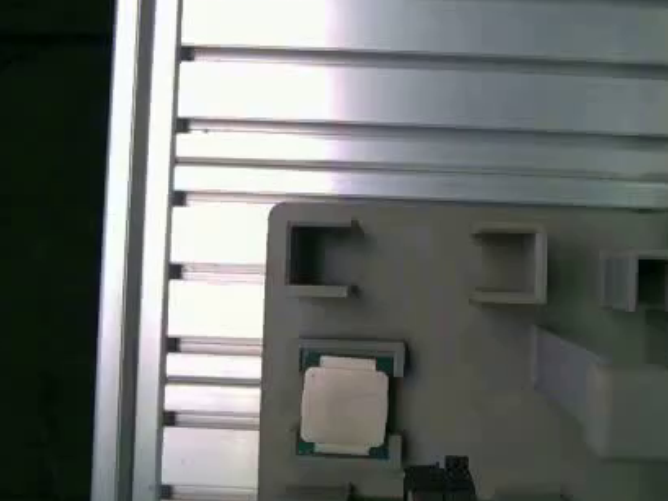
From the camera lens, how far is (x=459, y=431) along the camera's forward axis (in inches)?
13.33

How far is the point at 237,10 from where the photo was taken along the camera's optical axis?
36.1cm

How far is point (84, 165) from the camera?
124.0 cm

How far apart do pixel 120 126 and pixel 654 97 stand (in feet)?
0.96

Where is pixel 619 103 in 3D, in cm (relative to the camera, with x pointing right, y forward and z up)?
(15.6, 33.9, 8.0)

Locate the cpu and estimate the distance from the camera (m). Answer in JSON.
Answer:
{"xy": [345, 407], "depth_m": 0.330}

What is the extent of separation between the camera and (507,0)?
13.62 inches

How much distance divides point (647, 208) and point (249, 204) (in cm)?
21.7

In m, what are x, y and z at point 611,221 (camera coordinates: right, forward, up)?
(0.148, 0.333, 0.016)

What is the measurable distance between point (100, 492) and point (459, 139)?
0.27 meters

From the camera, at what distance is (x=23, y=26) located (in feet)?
4.07

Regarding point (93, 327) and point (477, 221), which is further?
point (93, 327)

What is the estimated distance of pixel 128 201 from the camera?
14.35 inches

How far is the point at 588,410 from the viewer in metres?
0.21

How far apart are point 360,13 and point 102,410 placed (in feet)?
0.85

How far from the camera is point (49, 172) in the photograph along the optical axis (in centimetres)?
124.8

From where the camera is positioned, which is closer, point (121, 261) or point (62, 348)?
point (121, 261)

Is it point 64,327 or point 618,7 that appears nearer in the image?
point 618,7
